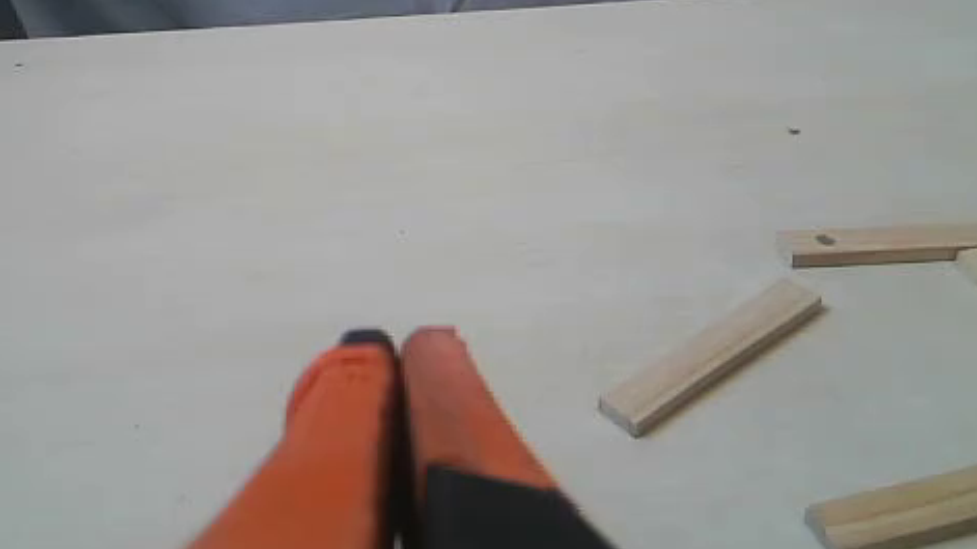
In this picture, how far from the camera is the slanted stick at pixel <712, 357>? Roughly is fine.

0.39 m

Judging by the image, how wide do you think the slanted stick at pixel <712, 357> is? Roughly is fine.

0.02 m

